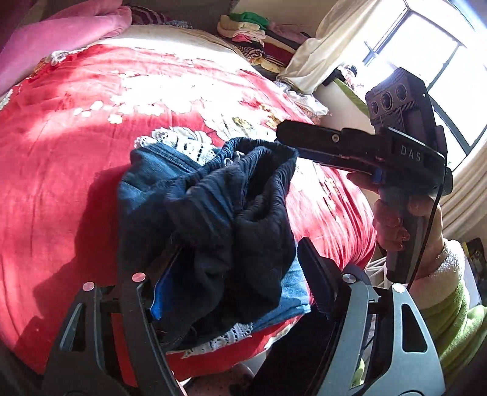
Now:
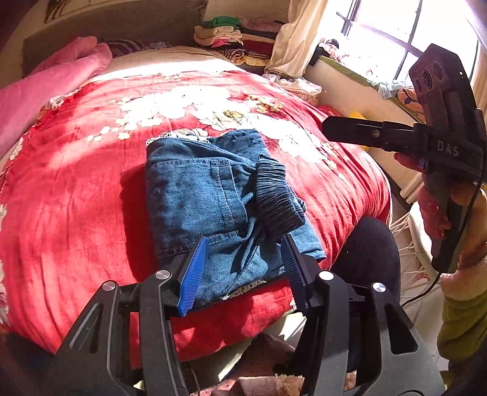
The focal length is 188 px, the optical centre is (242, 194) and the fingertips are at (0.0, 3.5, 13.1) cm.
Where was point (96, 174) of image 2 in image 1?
[74, 163]
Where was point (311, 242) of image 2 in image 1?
[299, 297]
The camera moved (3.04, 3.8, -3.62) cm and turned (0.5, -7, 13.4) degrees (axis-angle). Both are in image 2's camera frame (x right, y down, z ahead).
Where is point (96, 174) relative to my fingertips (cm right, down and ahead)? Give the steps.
Match in image 1: (74, 163)
Lens distortion: too large to triangulate
Estimated depth ≈ 20.6 cm
Right of the camera ≈ -20.8 cm
Down from the camera ≈ -2.9 cm
Offset = (right, down, depth) − fingertips = (-20.8, -2.9, 20.6) − (0.0, 3.5, 13.1) = (-20.8, -6.4, 7.5) cm
Between the fingers? no
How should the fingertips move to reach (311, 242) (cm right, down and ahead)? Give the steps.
Match in image 1: (299, 297)
Lens distortion: too large to triangulate
Estimated depth ≈ 20.6 cm
Right of the camera ≈ 8.1 cm
Down from the camera ≈ 5.7 cm
Offset = (right, down, depth) − fingertips = (8.1, 5.7, 20.6) − (0.0, 3.5, 13.1) = (8.1, 2.2, 7.5) cm
Between the fingers? no
